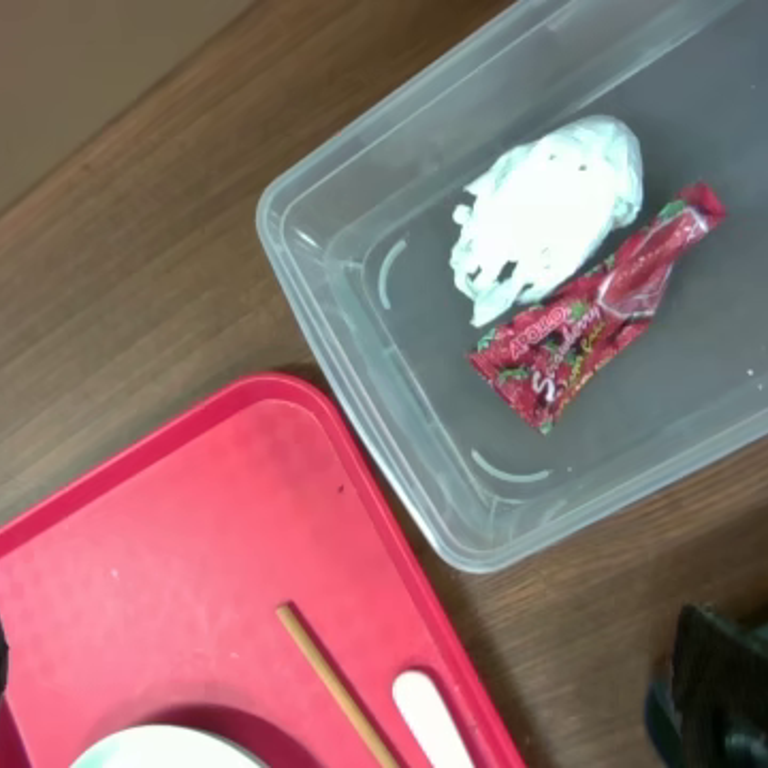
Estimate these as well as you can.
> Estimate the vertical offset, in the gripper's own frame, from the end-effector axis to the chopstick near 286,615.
down by 205 millimetres
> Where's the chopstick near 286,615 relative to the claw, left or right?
left
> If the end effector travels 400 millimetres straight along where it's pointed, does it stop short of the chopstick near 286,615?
no
